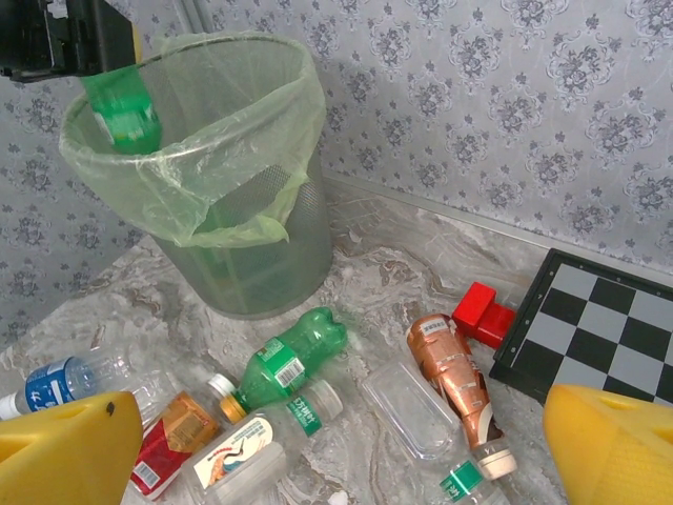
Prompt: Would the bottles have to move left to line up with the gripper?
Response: No.

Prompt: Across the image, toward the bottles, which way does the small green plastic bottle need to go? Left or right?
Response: Right.

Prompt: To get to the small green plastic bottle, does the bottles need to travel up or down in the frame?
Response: Up.

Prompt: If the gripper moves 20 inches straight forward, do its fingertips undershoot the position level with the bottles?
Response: No.

